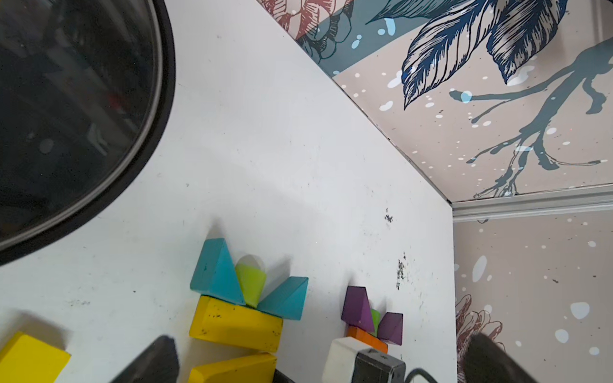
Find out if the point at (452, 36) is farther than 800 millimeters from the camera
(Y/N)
N

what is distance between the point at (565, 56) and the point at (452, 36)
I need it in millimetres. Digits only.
164

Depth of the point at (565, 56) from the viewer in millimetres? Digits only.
424

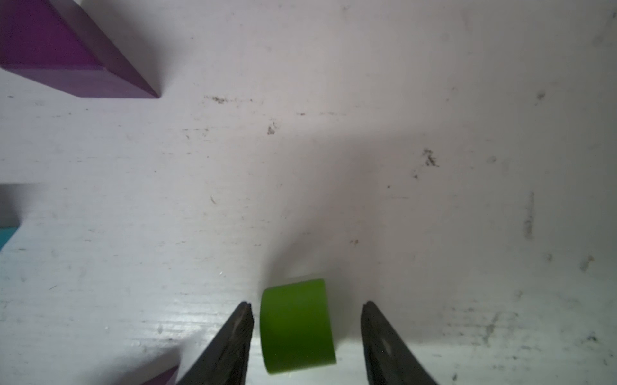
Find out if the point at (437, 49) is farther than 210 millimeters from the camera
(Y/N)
N

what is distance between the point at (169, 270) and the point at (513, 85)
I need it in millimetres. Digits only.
186

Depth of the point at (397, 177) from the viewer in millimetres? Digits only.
105

